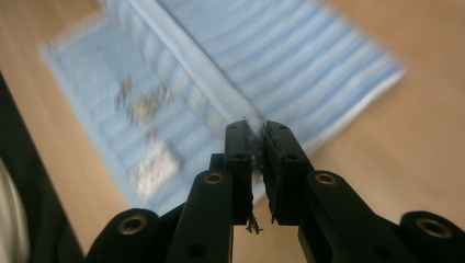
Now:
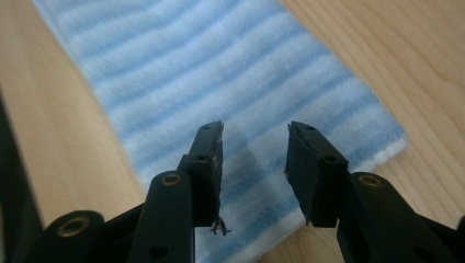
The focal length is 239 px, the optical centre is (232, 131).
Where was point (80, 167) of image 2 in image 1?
[81, 175]
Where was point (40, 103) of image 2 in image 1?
[49, 136]
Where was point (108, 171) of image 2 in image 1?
[100, 175]
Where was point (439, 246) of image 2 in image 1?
on the gripper
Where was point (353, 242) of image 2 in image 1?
on the gripper
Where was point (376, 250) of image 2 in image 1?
on the gripper
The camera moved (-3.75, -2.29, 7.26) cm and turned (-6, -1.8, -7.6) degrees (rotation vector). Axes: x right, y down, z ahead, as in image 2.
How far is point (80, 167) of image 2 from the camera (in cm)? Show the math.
In image 1: (81, 175)
Lens distortion: small
With the camera's turn undone = (81, 175) rotated by (6, 1.8, 7.6) degrees = (90, 130)
Shift in y = 130 - 167 = -37 px
Pixels from centre = 130 - 131 = -1 px
Depth = (focal length * move down - pixels from centre * move ahead) / shift = (239 * (-2.29) - (-1) * 7.26) / (-37) = (-547.31 - (-7.26)) / (-37) = -540.05 / (-37) = 14.6 cm
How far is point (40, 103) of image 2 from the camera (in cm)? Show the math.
In image 1: (49, 136)
Lens distortion: small
With the camera's turn undone = (49, 136) rotated by (6, 1.8, 7.6) degrees = (62, 88)
Shift in x = 62 - 40 = 22 px
Pixels from centre = 62 - 232 = -170 px
Depth = (focal length * move right - pixels from centre * move ahead) / shift = (239 * (-3.75) - (-170) * 7.26) / 22 = (-896.25 - (-1234.2)) / 22 = 337.95 / 22 = 15.4 cm
